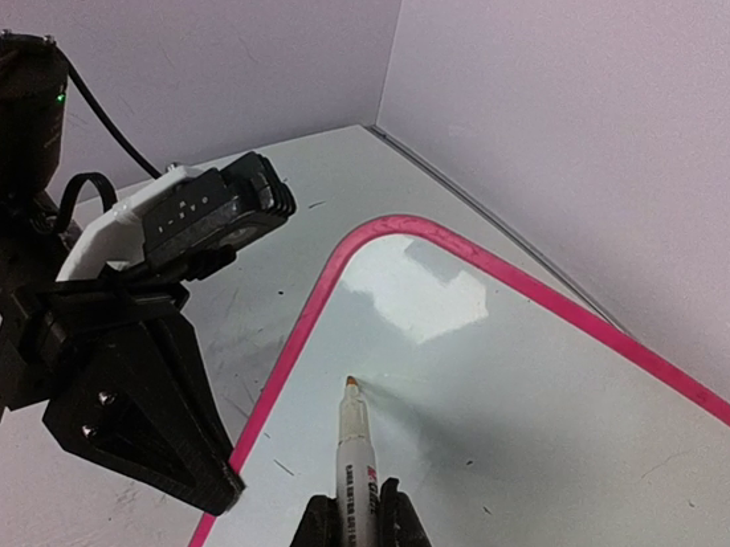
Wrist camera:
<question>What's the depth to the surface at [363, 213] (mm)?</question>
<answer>Somewhere near 555 mm.</answer>
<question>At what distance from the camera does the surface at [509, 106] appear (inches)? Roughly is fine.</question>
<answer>22 in from the camera.</answer>
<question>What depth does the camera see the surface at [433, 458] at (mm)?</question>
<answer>Looks like 136 mm.</answer>
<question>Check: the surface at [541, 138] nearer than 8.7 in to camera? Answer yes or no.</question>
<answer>no</answer>
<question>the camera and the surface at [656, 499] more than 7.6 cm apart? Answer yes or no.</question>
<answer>yes</answer>
